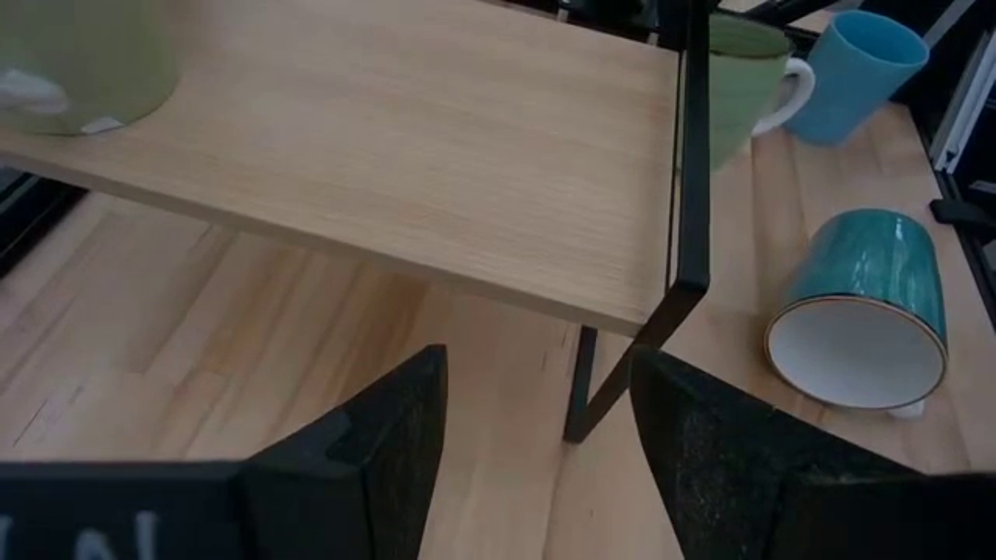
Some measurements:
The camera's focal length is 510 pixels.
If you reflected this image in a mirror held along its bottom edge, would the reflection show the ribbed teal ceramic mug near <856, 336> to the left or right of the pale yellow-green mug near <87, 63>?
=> Right.
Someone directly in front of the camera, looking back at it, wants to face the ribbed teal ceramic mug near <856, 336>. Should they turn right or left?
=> Left.
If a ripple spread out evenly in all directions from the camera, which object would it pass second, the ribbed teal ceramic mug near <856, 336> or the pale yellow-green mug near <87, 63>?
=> The ribbed teal ceramic mug.
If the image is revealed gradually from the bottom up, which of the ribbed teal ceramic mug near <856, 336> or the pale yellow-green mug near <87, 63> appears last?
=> The pale yellow-green mug.
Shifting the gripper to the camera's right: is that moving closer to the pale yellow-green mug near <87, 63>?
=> No.
